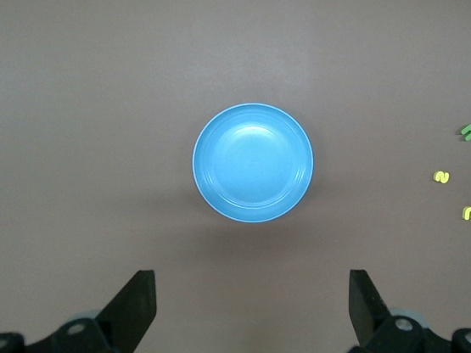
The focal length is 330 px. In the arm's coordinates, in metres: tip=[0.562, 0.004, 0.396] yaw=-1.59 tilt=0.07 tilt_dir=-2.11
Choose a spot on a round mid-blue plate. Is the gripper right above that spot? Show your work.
Round mid-blue plate: pixel (253, 154)
Going straight down, the gripper lands at: (253, 161)
Offset right in the picture ≈ 0.000 m
Offset up in the picture ≈ 0.013 m
Picture right, in the arm's axes = (cos(yaw), sin(yaw)) = (cos(-1.59), sin(-1.59)) = (-0.019, -1.000)
Picture up, in the arm's axes = (-sin(yaw), cos(yaw)) = (1.000, -0.019)
Move = offset right · picture right + offset up · picture up = 0.000 · (-0.019, -1.000) + 0.013 · (1.000, -0.019) = (0.013, 0.000) m
Goal = tip + move = (0.562, 0.004) + (0.013, 0.000) = (0.575, 0.004) m
Distance to move = √(0.013² + 0.000²) = 0.013 m
Lined up (within 0.02 m)? 0.013 < 0.02, so yes
